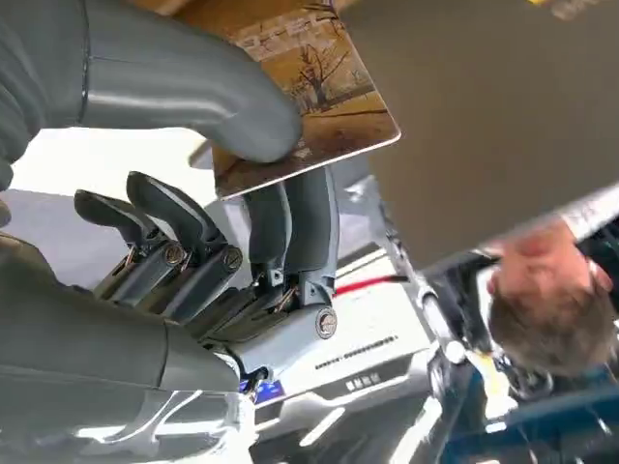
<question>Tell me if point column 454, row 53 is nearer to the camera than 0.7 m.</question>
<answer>Yes</answer>
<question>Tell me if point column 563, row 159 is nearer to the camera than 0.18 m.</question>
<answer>No</answer>
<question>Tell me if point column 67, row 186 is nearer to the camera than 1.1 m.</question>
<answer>Yes</answer>
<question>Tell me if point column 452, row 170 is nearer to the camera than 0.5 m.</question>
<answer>Yes</answer>
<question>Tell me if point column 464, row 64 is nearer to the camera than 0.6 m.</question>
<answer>Yes</answer>
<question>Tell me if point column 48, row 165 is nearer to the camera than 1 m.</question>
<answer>Yes</answer>
